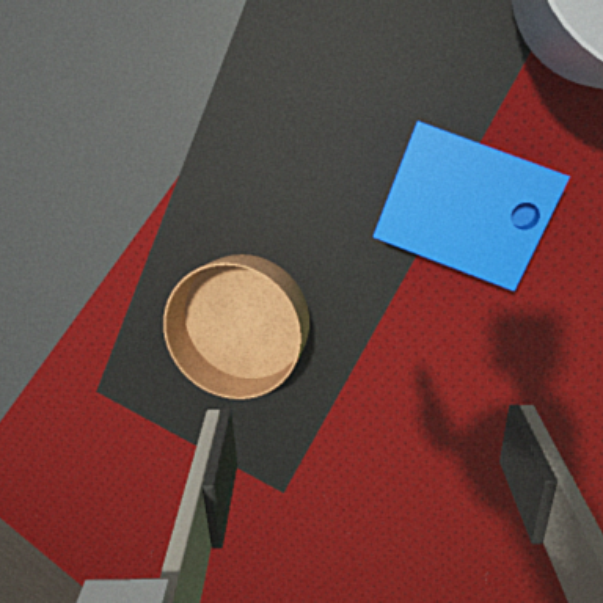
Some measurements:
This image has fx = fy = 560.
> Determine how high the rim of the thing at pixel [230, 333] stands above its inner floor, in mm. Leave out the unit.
37
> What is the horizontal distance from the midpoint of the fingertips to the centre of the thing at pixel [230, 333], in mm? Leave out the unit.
160
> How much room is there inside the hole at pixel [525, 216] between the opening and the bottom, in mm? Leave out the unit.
19
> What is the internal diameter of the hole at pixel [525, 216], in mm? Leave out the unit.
19
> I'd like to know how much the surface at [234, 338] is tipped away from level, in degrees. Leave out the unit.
0
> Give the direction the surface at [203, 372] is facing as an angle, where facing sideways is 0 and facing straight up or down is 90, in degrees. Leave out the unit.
2
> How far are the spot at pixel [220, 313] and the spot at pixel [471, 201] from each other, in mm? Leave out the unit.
232
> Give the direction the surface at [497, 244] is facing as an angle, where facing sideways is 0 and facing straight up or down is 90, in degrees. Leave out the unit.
90
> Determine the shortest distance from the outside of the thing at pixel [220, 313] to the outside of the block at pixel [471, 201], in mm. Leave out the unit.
83
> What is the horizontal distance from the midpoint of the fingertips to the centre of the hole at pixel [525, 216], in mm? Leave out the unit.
80
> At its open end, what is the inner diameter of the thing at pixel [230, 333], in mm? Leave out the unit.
112
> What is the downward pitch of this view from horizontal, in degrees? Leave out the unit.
70
